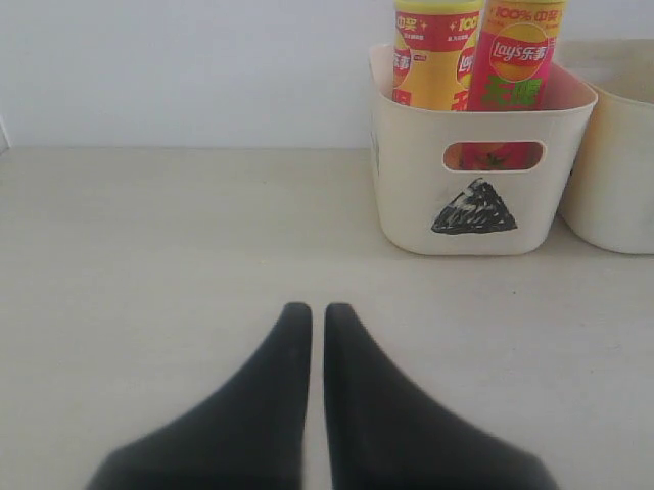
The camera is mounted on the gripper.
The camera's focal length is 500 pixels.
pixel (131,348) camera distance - 0.353 m
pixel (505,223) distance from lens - 0.427 m
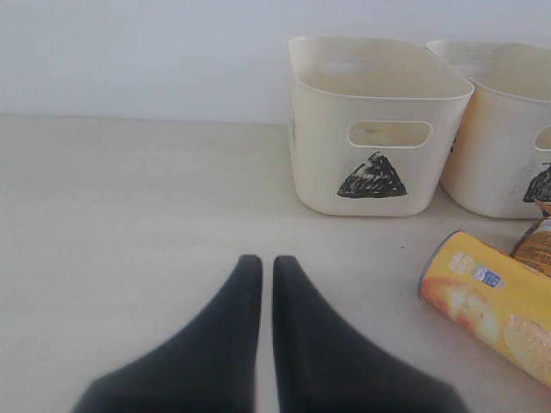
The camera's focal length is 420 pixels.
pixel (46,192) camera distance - 0.466 m
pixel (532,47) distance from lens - 0.575 m
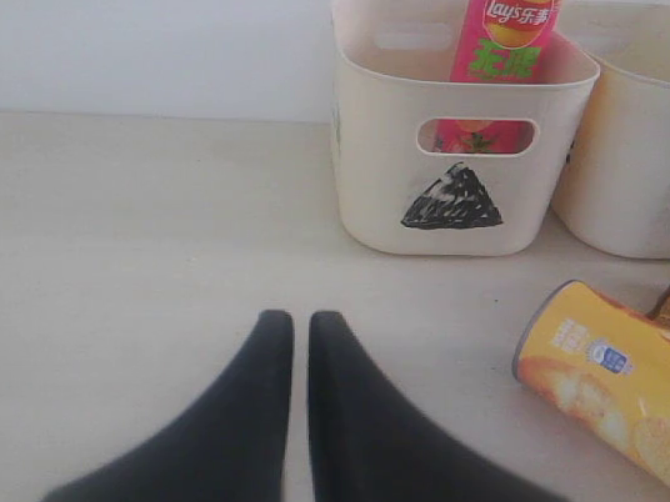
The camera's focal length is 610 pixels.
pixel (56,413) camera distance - 0.317 m
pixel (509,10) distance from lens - 0.437 m
